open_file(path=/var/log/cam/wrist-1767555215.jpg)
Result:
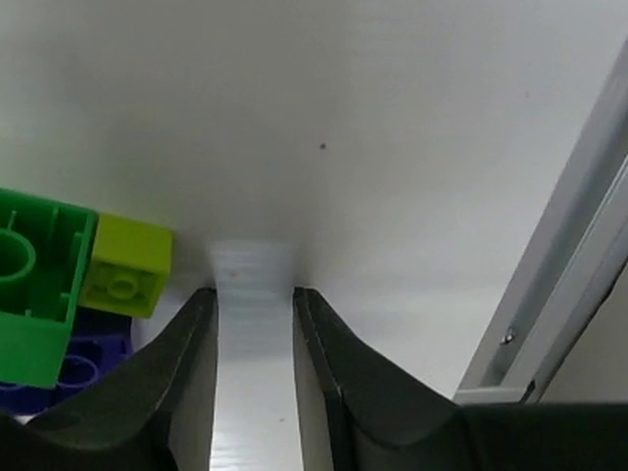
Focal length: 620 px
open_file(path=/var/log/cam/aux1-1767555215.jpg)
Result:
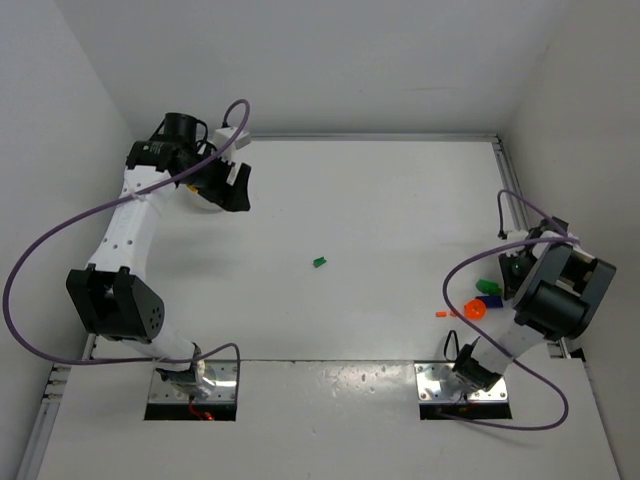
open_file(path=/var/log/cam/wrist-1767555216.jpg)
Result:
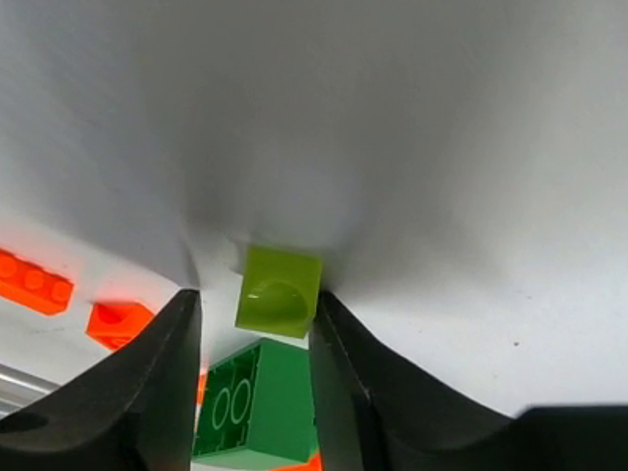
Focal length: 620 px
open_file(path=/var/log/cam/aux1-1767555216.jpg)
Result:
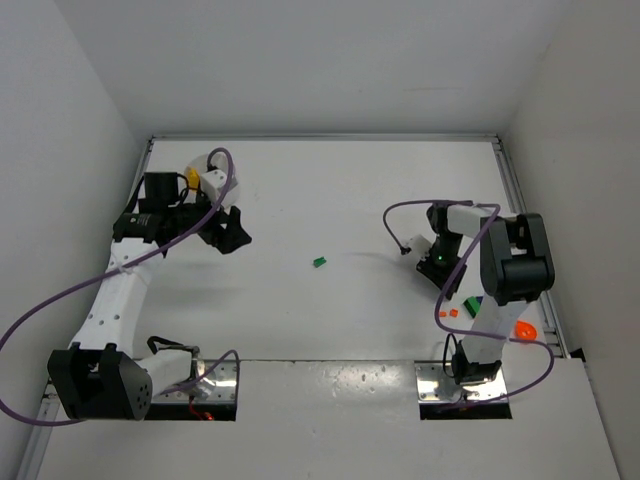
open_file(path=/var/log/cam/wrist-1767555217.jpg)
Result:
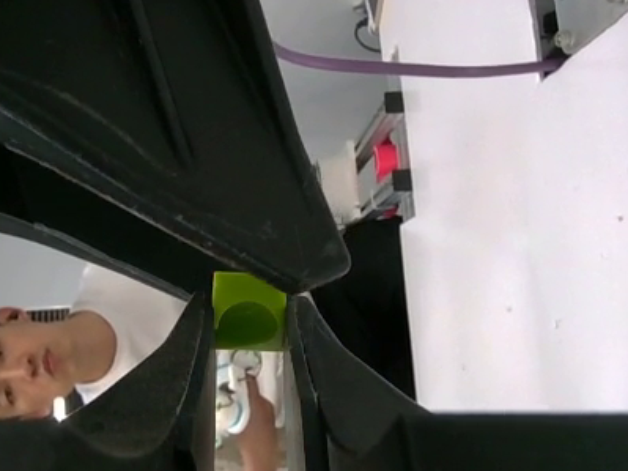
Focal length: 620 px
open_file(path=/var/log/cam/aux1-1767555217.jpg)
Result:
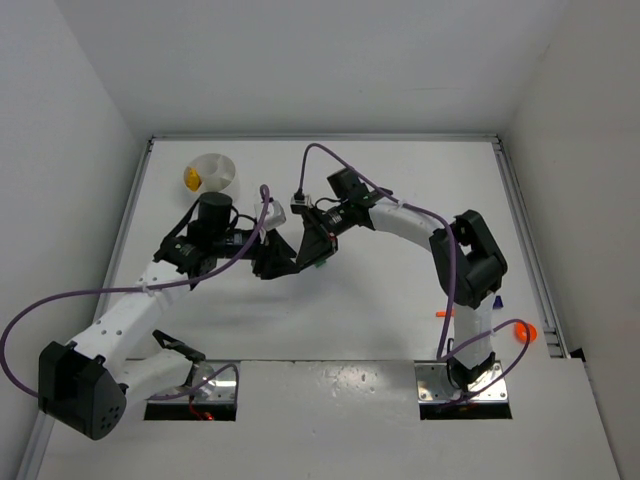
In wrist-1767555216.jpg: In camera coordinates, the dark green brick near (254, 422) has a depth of 6.7in.
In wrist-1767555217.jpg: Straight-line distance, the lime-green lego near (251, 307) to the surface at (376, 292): 36.6in.
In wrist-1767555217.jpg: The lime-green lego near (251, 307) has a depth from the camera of 5.1in.
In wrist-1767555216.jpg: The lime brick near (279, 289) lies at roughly 5.1in from the camera.
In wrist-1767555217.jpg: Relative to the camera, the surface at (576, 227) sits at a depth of 16.6in.
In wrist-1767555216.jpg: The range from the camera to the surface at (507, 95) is 3.2in.
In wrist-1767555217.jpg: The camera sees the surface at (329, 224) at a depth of 4.8in.
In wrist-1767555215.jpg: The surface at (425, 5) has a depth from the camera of 4.2in.
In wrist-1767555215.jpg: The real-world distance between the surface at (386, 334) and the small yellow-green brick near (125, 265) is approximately 3.0in.
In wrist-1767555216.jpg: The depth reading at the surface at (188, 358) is 5.2in.
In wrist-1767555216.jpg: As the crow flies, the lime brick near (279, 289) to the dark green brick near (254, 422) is 2.2in.
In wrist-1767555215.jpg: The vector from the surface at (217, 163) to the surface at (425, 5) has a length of 1.9in.
